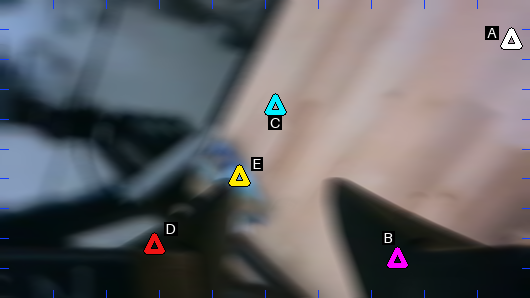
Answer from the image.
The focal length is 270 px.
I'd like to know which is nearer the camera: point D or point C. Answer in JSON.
{"result": "point D"}
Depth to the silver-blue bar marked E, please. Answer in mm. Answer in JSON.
{"result_mm": 375}
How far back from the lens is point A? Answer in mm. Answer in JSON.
{"result_mm": 252}
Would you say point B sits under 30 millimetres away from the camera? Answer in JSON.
{"result": false}
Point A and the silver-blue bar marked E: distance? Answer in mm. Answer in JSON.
{"result_mm": 326}
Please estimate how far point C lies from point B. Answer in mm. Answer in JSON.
{"result_mm": 311}
